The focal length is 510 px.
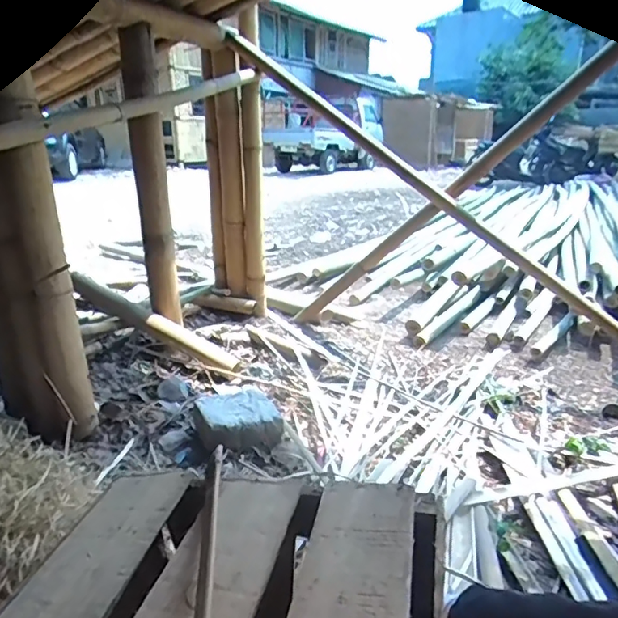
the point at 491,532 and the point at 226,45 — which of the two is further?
the point at 226,45

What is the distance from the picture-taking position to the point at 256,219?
6.864ft

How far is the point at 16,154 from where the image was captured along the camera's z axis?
3.525ft

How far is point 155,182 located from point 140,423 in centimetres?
74.4

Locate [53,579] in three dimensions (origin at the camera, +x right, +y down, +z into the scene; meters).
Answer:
(-0.227, 0.240, 0.457)

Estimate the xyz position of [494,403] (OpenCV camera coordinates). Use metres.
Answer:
(0.555, 0.282, 1.537)

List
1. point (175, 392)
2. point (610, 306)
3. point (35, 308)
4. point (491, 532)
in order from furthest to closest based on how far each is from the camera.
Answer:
point (610, 306) > point (175, 392) > point (35, 308) > point (491, 532)

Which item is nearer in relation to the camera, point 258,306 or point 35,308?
point 35,308

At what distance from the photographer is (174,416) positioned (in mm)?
1455

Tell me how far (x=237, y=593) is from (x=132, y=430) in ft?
3.40

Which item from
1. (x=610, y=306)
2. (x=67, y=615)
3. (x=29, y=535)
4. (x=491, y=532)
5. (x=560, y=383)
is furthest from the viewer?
(x=610, y=306)

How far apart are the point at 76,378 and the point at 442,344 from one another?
4.631 feet

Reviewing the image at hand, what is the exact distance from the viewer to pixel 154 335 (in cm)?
173.6

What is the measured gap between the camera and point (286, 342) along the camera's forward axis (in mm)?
1879

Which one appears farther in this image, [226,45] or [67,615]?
[226,45]

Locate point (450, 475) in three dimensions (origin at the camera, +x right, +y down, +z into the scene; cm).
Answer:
(32.8, 38.6, 119.4)

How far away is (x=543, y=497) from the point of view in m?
1.12

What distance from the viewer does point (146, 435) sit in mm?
1370

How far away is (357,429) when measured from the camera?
1.45 metres

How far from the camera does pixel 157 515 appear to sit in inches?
20.57

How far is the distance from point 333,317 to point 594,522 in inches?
51.36

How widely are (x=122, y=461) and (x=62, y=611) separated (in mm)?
875

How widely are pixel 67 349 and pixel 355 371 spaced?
35.73 inches
